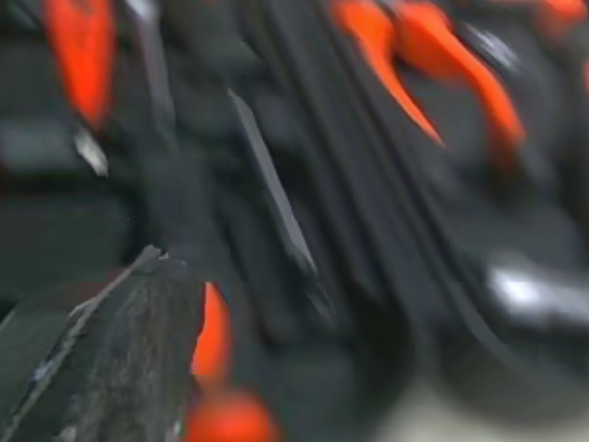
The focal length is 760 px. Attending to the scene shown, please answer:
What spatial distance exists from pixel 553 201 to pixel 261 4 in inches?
4.81

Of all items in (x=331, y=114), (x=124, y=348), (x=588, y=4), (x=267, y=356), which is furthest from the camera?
(x=588, y=4)

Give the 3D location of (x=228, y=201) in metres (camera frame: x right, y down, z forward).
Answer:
(-0.016, -0.005, 0.198)

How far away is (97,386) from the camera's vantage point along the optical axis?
0.226ft

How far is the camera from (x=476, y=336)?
0.560ft

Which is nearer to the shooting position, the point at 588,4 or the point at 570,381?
the point at 570,381

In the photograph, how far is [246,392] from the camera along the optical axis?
0.528 ft

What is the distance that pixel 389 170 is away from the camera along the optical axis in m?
0.208

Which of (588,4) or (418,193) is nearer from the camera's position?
(418,193)

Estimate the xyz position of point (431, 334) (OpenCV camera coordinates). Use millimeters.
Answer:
(31, 26, 169)

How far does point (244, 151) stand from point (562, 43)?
0.444ft

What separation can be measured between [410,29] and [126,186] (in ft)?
0.388

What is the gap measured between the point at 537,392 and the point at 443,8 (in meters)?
0.164

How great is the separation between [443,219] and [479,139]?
4.3 centimetres

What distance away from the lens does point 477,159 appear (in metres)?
0.224

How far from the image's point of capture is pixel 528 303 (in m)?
0.177

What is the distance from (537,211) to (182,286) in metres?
0.141

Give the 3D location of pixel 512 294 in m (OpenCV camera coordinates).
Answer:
(0.053, 0.018, 0.178)

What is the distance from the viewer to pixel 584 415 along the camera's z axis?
0.177 meters

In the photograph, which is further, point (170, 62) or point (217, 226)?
point (170, 62)

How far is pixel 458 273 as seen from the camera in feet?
0.606

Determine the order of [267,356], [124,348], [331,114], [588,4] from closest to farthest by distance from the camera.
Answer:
[124,348] < [267,356] < [331,114] < [588,4]

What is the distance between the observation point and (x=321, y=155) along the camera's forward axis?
21.2 cm
